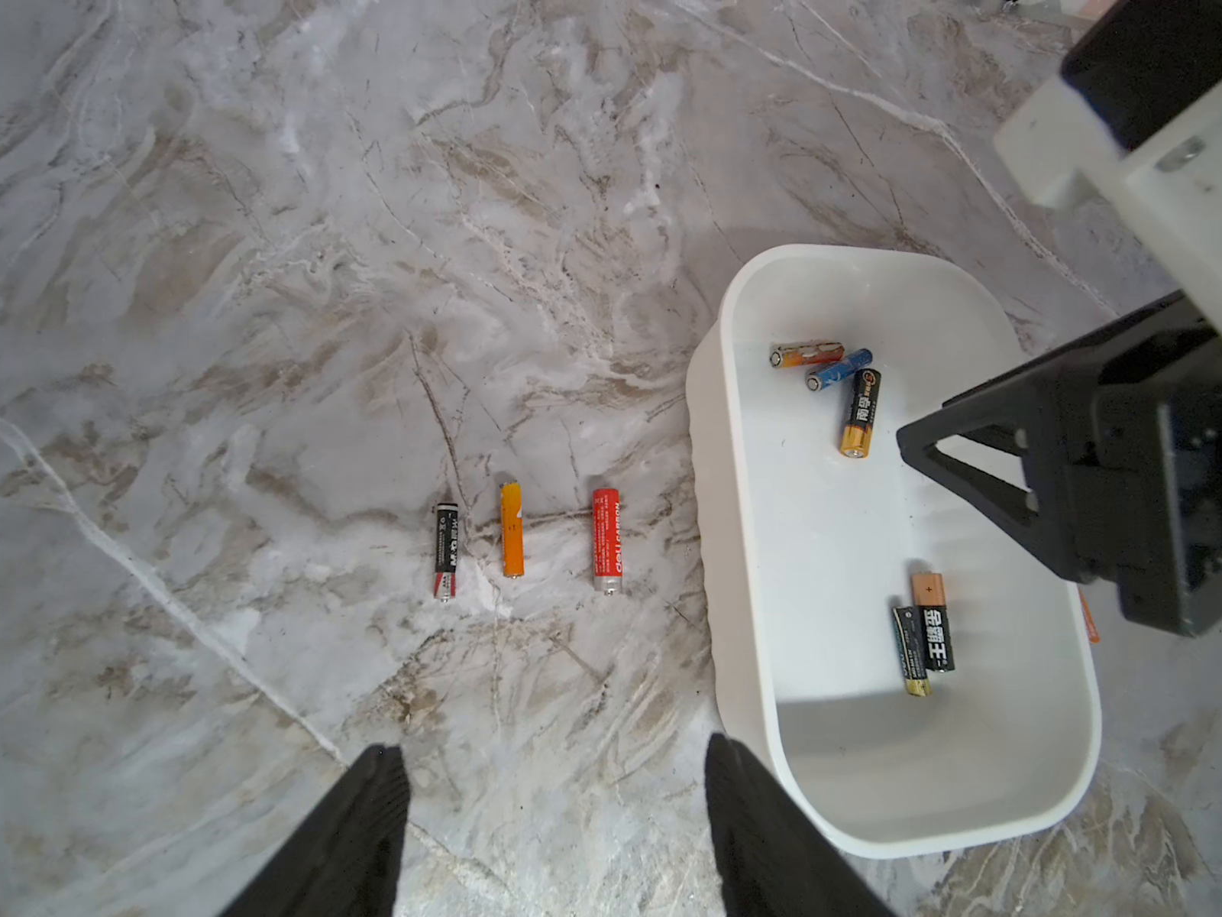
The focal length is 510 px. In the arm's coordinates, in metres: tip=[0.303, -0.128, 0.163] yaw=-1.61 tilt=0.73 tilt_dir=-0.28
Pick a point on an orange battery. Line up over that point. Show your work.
Orange battery: at (512, 526)
Going straight down, the gripper lands at: (488, 674)
Gap right in the picture ≈ 0.010 m
Gap up in the picture ≈ 0.063 m
Picture right, in the arm's axes = (cos(yaw), sin(yaw)) = (cos(-1.61), sin(-1.61)) = (-0.039, -0.999)
Picture up, in the arm's axes = (-sin(yaw), cos(yaw)) = (0.999, -0.039)
Move = gap right × picture right + gap up × picture up = 0.010 × (-0.039, -0.999) + 0.063 × (0.999, -0.039) = (0.063, -0.012) m
Goal = tip + move = (0.303, -0.128) + (0.063, -0.012) = (0.366, -0.140) m
Distance to move = √(0.063² + (-0.012)²) = 0.064 m
Lined up before moving (within 0.02 m)? 0.064 ≥ 0.02, so no
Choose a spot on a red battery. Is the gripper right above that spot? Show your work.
Red battery: at (603, 501)
Going straight down, the gripper lands at: (488, 674)
Gap right in the picture ≈ 0.054 m
Gap up in the picture ≈ 0.075 m
Picture right, in the arm's axes = (cos(yaw), sin(yaw)) = (cos(-1.61), sin(-1.61)) = (-0.039, -0.999)
Picture up, in the arm's axes = (-sin(yaw), cos(yaw)) = (0.999, -0.039)
Move = gap right × picture right + gap up × picture up = 0.054 × (-0.039, -0.999) + 0.075 × (0.999, -0.039) = (0.073, -0.057) m
Goal = tip + move = (0.303, -0.128) + (0.073, -0.057) = (0.376, -0.185) m
Distance to move = √(0.073² + (-0.057)²) = 0.093 m
Lined up (within 0.02 m)? 0.093 ≥ 0.02, so no
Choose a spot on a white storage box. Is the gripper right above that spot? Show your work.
White storage box: at (910, 775)
Going straight down, the gripper lands at: (488, 674)
Gap right in the picture ≈ 0.208 m
Gap up in the picture ≈ -0.048 m
Picture right, in the arm's axes = (cos(yaw), sin(yaw)) = (cos(-1.61), sin(-1.61)) = (-0.039, -0.999)
Picture up, in the arm's axes = (-sin(yaw), cos(yaw)) = (0.999, -0.039)
Move = gap right × picture right + gap up × picture up = 0.208 × (-0.039, -0.999) + (-0.048) × (0.999, -0.039) = (-0.056, -0.206) m
Goal = tip + move = (0.303, -0.128) + (-0.056, -0.206) = (0.247, -0.334) m
Distance to move = √((-0.056)² + (-0.206)²) = 0.213 m
Lined up (within 0.02 m)? 0.213 ≥ 0.02, so no
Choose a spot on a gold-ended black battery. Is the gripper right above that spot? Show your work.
Gold-ended black battery: at (868, 380)
Going straight down, the gripper lands at: (488, 674)
Gap right in the picture ≈ 0.213 m
Gap up in the picture ≈ 0.147 m
Picture right, in the arm's axes = (cos(yaw), sin(yaw)) = (cos(-1.61), sin(-1.61)) = (-0.039, -0.999)
Picture up, in the arm's axes = (-sin(yaw), cos(yaw)) = (0.999, -0.039)
Move = gap right × picture right + gap up × picture up = 0.213 × (-0.039, -0.999) + 0.147 × (0.999, -0.039) = (0.139, -0.219) m
Goal = tip + move = (0.303, -0.128) + (0.139, -0.219) = (0.442, -0.347) m
Distance to move = √(0.139² + (-0.219)²) = 0.259 m
Lined up (within 0.02 m)? 0.259 ≥ 0.02, so no
